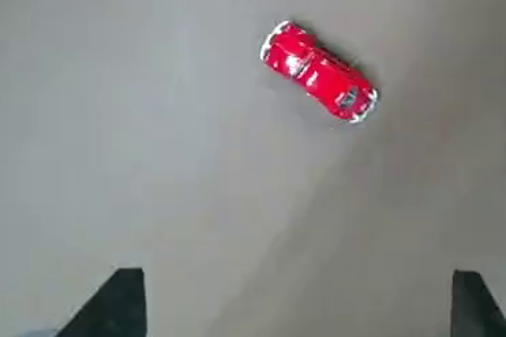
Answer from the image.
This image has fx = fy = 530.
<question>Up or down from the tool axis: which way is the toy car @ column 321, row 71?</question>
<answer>up</answer>
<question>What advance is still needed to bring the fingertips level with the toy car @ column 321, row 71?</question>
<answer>approximately 32.3 cm</answer>
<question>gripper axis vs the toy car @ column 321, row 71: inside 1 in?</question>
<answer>nope</answer>
